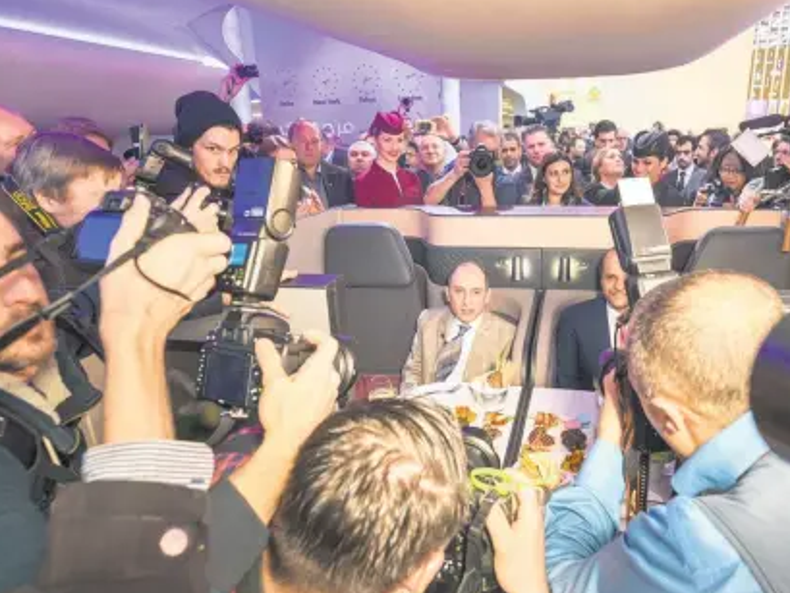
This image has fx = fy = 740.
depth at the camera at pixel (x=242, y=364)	97.6 cm.
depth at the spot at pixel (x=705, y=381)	117.3 cm.
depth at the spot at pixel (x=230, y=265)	92.1 cm.
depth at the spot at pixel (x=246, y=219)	94.9 cm.
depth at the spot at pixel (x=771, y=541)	103.7 cm.
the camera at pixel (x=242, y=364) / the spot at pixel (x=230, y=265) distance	13.8 cm.
